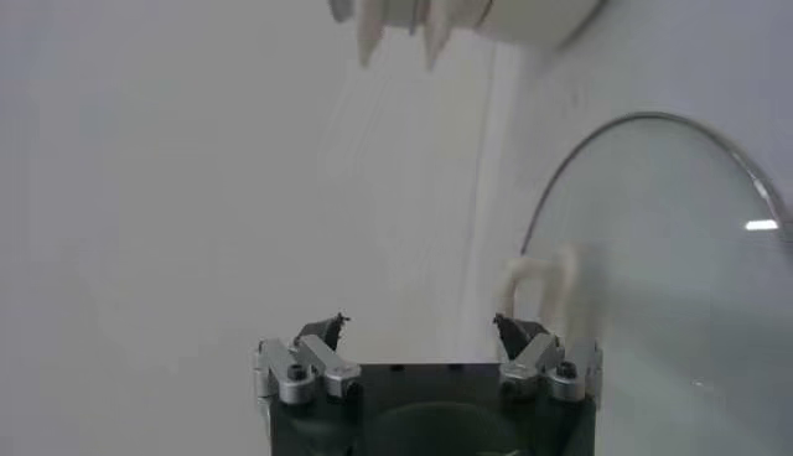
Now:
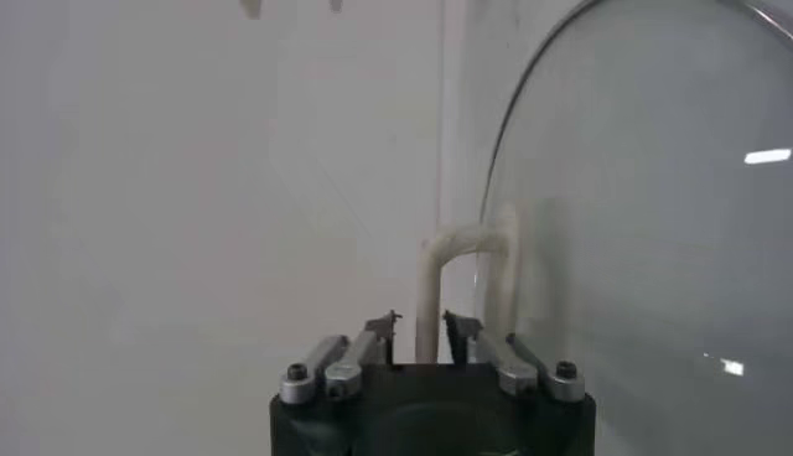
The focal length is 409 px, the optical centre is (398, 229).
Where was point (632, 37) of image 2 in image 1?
[667, 148]
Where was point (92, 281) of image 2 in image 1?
[161, 257]
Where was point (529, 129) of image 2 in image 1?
[577, 187]
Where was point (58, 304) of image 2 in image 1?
[130, 273]
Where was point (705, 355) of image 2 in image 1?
[694, 358]
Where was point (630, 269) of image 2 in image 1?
[649, 301]
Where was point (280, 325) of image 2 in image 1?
[319, 315]
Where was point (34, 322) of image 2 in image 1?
[108, 287]
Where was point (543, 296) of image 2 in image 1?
[576, 314]
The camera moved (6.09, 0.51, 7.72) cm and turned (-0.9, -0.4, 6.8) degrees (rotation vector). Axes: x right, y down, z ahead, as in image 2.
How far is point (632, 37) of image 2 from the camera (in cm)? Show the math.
Same point in image 1: (667, 148)
Lens distortion: small
With the camera's turn undone = (667, 148) rotated by (0.9, 0.4, -6.8) degrees = (660, 109)
Disparity in y = 109 − 37 = 72 px
Pixels from centre = 109 − 229 = -120 px
Depth = (focal length × move down − pixels from centre × move ahead) / disparity = (409 × 0.51 − (-120) × 7.72) / 72 = (208.59 − (-926.4)) / 72 = 1134.99 / 72 = 15.8 cm
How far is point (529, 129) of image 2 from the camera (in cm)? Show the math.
Same point in image 1: (577, 187)
Lens distortion: small
With the camera's turn undone = (577, 187) rotated by (0.9, 0.4, -6.8) degrees = (574, 159)
Disparity in x = 574 − 529 = 45 px
Pixels from centre = 574 − 398 = 176 px
Depth = (focal length × move right − pixels from centre × move ahead) / disparity = (409 × 6.09 − 176 × 7.72) / 45 = (2490.81 − 1358.72) / 45 = 1132.09 / 45 = 25.2 cm
